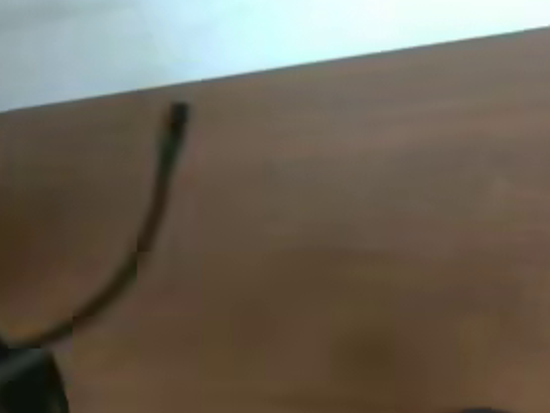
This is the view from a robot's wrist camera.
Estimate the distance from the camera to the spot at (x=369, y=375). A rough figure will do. Around 43 cm.
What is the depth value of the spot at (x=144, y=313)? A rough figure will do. Around 57 cm.
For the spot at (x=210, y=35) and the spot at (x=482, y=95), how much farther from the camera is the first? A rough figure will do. Around 18 cm.
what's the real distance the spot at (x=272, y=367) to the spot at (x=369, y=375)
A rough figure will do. Around 8 cm.
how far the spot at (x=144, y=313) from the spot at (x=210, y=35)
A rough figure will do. Around 32 cm.
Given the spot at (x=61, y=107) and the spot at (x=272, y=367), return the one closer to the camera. The spot at (x=272, y=367).
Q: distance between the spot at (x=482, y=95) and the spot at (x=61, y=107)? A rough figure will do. Around 58 cm.
